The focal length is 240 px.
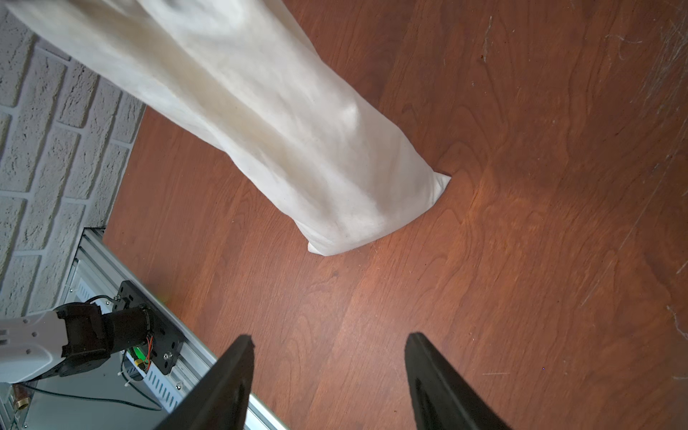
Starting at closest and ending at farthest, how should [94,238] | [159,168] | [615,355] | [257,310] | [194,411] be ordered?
[194,411] < [615,355] < [257,310] < [159,168] < [94,238]

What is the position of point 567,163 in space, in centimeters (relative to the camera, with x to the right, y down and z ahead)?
(24.3, -4.6, 24.8)

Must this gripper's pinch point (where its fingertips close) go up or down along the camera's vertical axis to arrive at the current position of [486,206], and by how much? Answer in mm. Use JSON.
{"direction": "up", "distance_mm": 55}

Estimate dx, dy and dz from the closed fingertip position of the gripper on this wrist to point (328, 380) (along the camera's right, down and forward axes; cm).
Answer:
(-0.5, 15.8, 22.2)

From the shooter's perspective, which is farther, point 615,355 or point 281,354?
point 281,354

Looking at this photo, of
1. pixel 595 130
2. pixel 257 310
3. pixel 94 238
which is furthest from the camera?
pixel 94 238

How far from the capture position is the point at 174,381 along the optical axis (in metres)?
0.41

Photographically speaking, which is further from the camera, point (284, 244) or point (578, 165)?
point (284, 244)

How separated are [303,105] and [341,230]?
0.328 ft

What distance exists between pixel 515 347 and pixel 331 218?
0.24 m

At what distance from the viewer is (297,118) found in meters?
0.13

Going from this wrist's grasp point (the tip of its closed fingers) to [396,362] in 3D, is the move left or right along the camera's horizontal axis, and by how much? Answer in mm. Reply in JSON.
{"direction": "right", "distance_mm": 77}

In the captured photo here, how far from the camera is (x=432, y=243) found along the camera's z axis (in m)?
0.29

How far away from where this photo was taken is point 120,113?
0.56 m

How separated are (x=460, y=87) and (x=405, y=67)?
0.08 m

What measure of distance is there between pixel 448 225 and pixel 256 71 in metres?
0.26

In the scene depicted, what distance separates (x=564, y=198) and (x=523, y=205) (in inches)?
1.38

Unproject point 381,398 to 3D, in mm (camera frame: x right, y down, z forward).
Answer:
(60, 210, 290)

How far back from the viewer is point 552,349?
23.6 cm

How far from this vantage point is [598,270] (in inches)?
9.05

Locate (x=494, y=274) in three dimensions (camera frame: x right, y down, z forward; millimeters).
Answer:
(176, 64, 260)

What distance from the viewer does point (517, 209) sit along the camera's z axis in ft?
0.85

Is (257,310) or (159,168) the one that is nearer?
(257,310)

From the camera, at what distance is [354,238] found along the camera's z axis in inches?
8.35

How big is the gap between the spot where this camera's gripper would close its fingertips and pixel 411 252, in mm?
221

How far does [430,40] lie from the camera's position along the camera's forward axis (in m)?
0.32

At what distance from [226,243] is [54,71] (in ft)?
1.51
